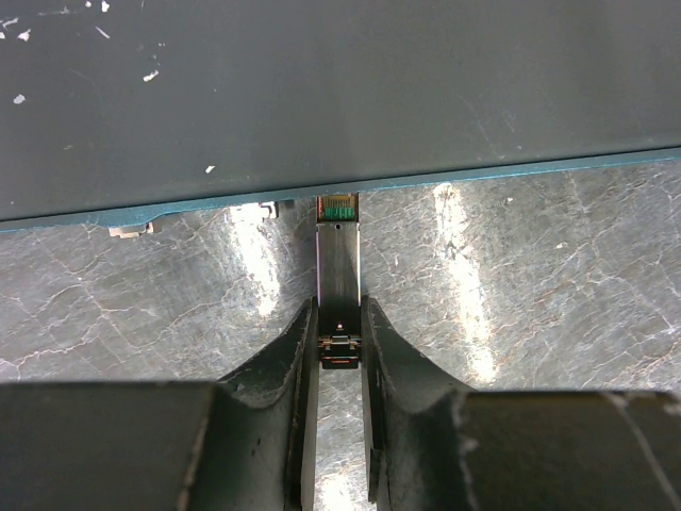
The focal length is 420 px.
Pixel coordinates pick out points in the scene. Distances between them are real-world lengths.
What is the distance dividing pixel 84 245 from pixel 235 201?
0.261 feet

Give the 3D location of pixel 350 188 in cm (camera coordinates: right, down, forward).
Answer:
(0.1, -1.7, 10.2)

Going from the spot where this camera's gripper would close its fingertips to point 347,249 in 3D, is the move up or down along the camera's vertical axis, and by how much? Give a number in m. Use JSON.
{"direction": "up", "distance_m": 0.021}

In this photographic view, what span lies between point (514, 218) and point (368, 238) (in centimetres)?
5.2

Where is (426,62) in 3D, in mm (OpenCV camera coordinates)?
(19, -45, 96)

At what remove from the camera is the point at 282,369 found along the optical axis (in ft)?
0.279

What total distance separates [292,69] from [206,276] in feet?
0.269

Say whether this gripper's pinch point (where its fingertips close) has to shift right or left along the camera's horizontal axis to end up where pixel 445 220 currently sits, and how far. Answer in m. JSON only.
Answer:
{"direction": "right", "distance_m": 0.037}

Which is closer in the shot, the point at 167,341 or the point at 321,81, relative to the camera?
the point at 321,81

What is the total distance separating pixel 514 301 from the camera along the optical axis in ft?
0.505

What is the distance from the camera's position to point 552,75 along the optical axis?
9.7 cm

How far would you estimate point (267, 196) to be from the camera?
0.102 m

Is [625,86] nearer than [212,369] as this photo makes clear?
Yes

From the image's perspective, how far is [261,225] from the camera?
0.146 m

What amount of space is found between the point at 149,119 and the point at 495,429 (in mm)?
99

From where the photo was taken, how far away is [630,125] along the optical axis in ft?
0.328

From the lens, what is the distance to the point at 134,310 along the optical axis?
0.151m

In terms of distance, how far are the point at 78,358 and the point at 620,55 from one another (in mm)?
194

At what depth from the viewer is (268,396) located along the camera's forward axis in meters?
0.069

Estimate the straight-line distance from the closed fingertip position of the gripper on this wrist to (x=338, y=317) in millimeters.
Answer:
16

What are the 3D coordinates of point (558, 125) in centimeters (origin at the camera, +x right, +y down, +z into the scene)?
(5.1, -3.2, 10.0)

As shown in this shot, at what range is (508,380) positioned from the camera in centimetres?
16.1

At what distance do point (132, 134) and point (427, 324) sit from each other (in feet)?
0.369

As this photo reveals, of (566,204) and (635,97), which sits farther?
(566,204)

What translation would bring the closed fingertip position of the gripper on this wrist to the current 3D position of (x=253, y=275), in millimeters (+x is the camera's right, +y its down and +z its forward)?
(-32, -12, 0)
